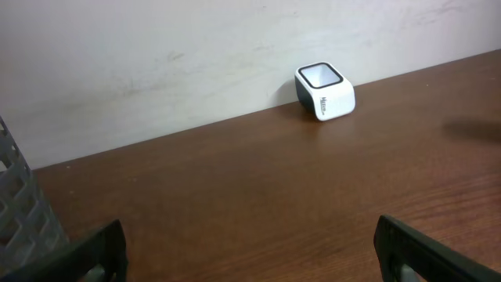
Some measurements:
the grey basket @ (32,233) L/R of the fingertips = Left
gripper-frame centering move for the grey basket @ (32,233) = Left by 7.8 in, then down by 4.0 in
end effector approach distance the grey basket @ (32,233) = 3.8 in
